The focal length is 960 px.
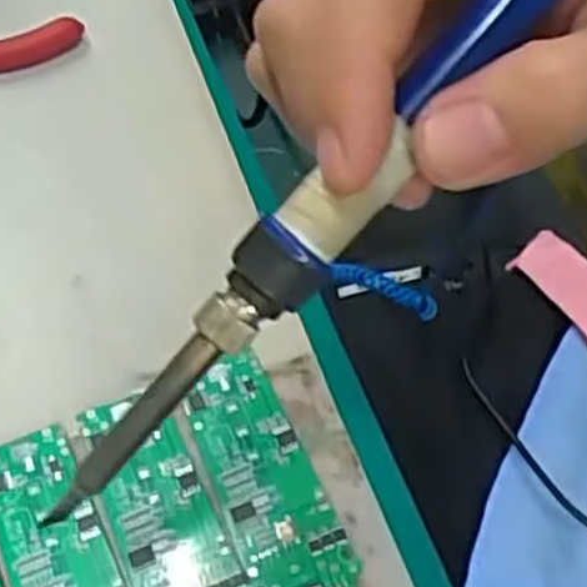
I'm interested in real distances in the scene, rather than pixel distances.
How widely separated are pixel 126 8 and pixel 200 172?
72 millimetres

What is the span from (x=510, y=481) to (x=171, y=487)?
23.7 cm

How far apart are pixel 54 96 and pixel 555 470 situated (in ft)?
0.923

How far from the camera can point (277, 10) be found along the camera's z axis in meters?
0.205

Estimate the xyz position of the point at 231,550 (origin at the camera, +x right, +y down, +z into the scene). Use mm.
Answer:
(-16, 68, 252)

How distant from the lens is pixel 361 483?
0.269 meters

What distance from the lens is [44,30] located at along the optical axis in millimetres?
324

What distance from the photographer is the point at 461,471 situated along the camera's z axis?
45.9 centimetres

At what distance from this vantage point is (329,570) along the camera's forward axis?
9.85 inches

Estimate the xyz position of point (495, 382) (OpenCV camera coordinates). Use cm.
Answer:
(9.6, 4.3, 45.8)

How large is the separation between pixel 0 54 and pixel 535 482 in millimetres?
299

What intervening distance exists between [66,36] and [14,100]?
2.9 centimetres

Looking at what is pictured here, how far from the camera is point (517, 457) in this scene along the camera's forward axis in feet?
1.487

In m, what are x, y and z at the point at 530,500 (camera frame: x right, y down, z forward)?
(0.110, 0.096, 0.446)

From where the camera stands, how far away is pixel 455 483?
1.506ft

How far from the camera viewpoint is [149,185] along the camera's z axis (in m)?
0.306

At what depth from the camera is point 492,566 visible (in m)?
0.442

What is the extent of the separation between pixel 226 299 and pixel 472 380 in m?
0.278
